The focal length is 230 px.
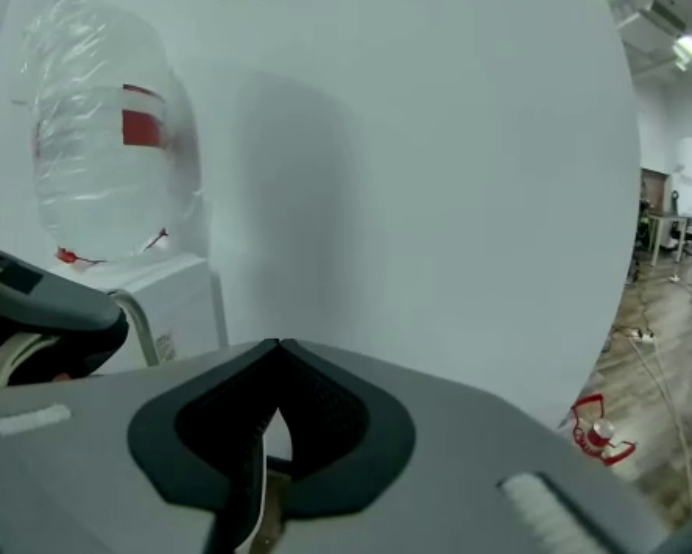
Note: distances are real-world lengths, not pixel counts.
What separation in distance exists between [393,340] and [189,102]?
643 mm

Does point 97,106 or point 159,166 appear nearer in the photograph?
point 97,106

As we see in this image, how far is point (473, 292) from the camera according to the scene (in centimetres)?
44.3

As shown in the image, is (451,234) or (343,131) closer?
(343,131)

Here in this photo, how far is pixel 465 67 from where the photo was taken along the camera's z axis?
11.70 inches

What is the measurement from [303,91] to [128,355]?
0.508 metres

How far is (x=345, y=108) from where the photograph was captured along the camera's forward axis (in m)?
0.332

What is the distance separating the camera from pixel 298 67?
0.993 feet

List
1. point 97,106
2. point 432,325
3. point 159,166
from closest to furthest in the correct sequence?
point 97,106
point 159,166
point 432,325

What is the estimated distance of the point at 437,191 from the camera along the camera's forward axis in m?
0.380

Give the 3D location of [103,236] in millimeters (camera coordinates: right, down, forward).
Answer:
(-364, -45, 237)

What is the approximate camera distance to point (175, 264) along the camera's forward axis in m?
0.349

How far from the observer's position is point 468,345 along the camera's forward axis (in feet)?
1.593

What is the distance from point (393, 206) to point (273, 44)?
1.215ft

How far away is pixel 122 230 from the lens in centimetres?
25.7

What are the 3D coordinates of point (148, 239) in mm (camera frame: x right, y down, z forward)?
(-331, -51, 307)

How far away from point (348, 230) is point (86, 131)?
443 millimetres

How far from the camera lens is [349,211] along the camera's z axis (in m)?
0.398

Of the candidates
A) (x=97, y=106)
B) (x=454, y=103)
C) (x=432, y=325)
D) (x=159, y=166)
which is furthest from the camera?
(x=432, y=325)

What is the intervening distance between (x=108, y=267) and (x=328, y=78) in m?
0.497

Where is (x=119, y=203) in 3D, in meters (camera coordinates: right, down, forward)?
(-0.329, -0.095, 0.232)

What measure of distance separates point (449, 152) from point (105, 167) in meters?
0.537

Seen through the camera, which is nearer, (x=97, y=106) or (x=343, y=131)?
(x=97, y=106)
